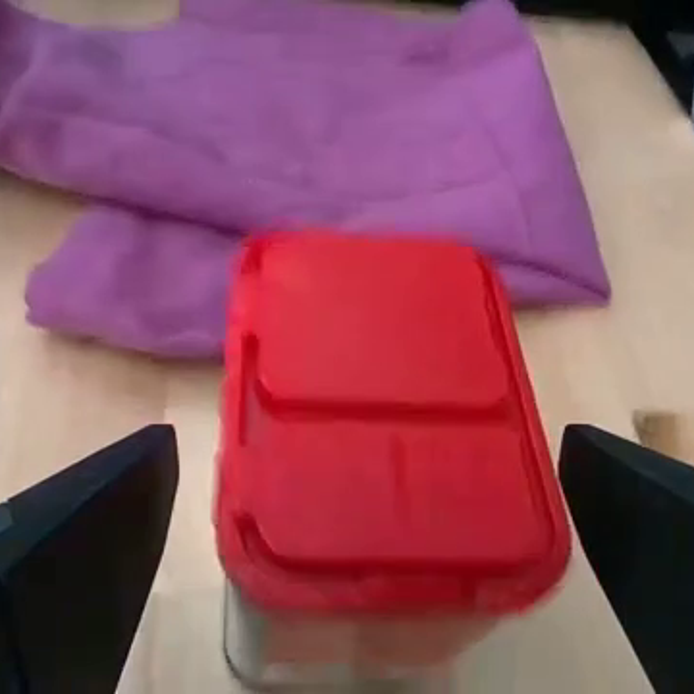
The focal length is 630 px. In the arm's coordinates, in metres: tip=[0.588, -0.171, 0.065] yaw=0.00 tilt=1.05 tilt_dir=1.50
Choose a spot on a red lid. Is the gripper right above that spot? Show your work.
Red lid: pixel (390, 511)
Spot straight below the gripper: (365, 461)
Offset right in the picture ≈ -0.002 m
Offset up in the picture ≈ -0.019 m
Picture right, in the arm's axes = (cos(yaw), sin(yaw)) = (cos(0.00), sin(0.00)) = (1.000, 0.000)
Picture up, in the arm's axes = (-sin(yaw), cos(yaw)) = (0.000, 1.000)
Move = offset right × picture right + offset up × picture up = -0.002 × (1.000, 0.000) + (-0.019) × (0.000, 1.000) = (-0.002, -0.019) m
New position = tip + move = (0.588, -0.171) + (-0.002, -0.019) = (0.586, -0.190) m
Length of the move = √((-0.002)² + (-0.019)²) = 0.019 m
Lined up (within 0.02 m)? 0.019 < 0.02, so yes
